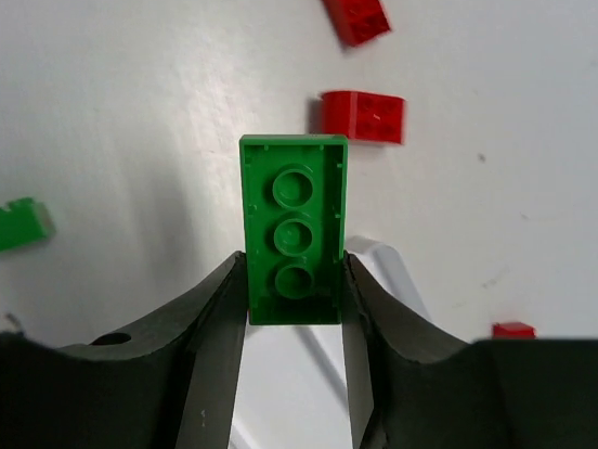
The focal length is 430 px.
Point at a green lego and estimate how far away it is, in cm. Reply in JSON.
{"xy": [293, 176], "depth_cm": 13.0}
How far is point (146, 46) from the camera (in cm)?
26.3
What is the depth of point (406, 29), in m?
0.33
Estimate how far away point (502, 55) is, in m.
0.36
